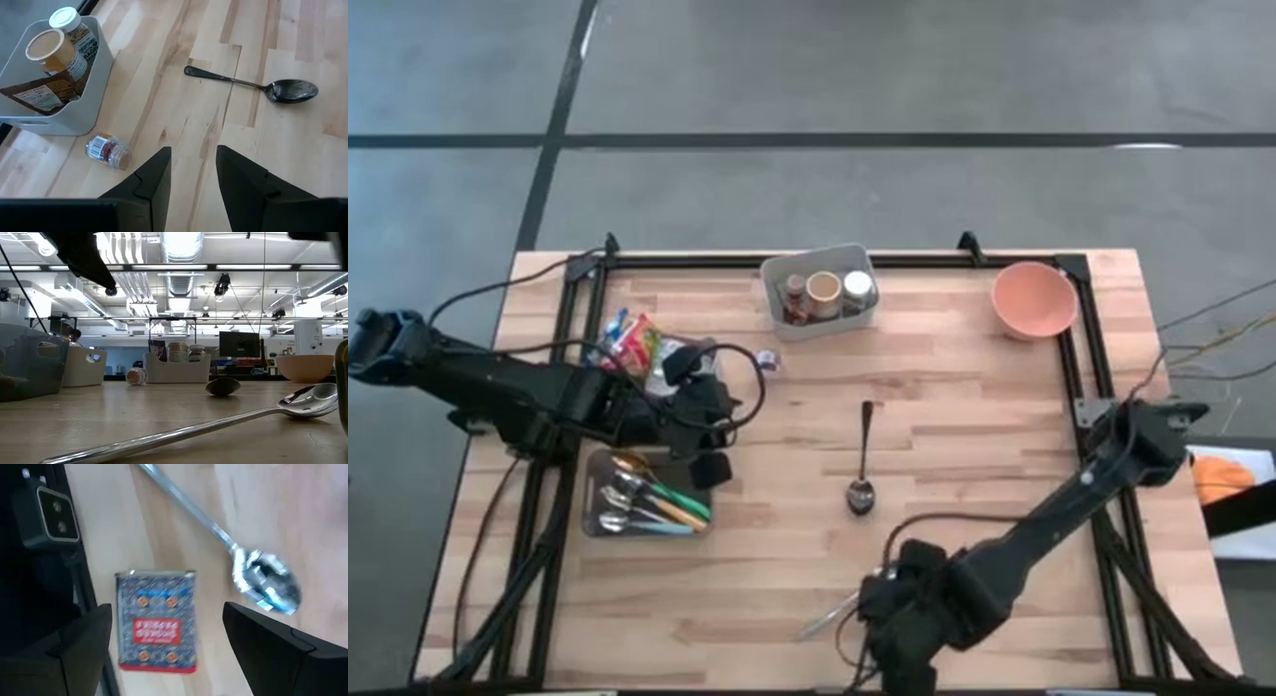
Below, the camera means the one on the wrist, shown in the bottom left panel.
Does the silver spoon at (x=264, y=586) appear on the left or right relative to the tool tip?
right

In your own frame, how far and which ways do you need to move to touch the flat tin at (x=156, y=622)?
Roughly 7 mm left, 33 mm down and 45 mm forward.

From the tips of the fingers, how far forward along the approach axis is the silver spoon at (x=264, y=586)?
64 mm from the fingertips.

